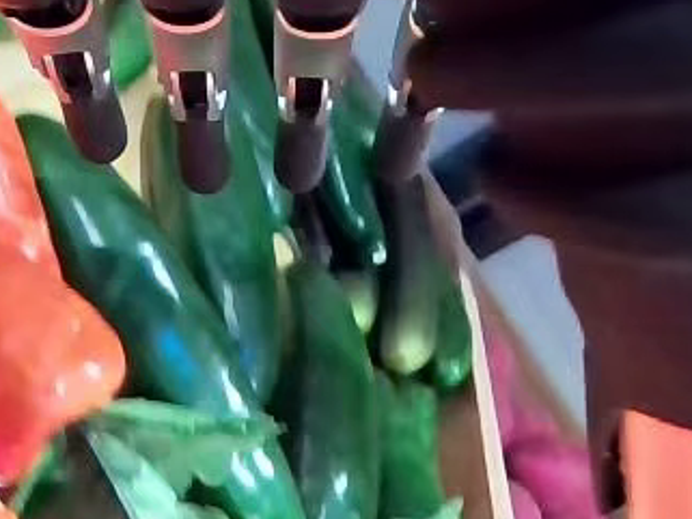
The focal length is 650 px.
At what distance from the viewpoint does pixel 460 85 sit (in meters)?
0.069

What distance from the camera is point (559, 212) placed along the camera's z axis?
76 mm

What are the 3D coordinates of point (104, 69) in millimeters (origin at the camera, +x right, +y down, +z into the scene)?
(-51, -40, 137)

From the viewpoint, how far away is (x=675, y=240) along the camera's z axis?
6.9cm

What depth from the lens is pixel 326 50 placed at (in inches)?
5.50

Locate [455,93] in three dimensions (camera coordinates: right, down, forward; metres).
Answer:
(0.012, -0.018, 0.070)

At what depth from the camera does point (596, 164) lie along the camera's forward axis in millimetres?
70

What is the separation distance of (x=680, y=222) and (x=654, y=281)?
1.1 cm

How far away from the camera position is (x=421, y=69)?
7.3 cm

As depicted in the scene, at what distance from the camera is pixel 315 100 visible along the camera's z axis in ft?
0.526

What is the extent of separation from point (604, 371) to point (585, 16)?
6.1 cm

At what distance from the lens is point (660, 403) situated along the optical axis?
0.097m

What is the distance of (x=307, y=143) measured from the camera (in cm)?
17.9

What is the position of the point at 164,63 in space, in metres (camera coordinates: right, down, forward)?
(-0.040, -0.043, 0.143)
